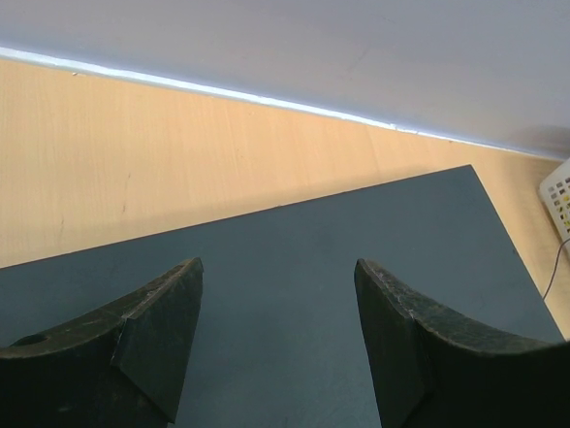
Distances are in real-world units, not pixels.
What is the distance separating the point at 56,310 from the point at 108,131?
14.2cm

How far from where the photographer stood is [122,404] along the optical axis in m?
0.082

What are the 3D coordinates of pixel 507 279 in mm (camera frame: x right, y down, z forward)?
(210, 61, 349)

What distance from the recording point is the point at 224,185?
29.6 cm

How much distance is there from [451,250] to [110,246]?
0.269 metres

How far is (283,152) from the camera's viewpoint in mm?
339

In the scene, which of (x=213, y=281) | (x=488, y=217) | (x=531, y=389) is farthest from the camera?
(x=488, y=217)

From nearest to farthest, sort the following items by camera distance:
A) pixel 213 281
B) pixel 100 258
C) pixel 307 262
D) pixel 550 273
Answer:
pixel 100 258 < pixel 213 281 < pixel 307 262 < pixel 550 273

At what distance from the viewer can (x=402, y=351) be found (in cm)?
8.4

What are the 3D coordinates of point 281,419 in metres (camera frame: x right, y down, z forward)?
(-0.002, 0.111, 0.200)

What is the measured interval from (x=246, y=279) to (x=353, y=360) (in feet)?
0.282

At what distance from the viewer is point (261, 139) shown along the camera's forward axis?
1.093 feet

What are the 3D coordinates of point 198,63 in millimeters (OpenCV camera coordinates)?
(-70, -121, 309)

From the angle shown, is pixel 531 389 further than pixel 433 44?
No

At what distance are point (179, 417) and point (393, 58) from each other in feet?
1.072

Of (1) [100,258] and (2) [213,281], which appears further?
(2) [213,281]

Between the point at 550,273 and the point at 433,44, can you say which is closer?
the point at 433,44

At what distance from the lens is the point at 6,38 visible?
255mm

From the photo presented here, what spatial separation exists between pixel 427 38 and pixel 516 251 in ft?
0.735

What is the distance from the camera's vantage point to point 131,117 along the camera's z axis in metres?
0.282

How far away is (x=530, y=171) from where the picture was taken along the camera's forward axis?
559 mm

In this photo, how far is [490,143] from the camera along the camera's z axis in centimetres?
52.9

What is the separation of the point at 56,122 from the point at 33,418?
244 millimetres
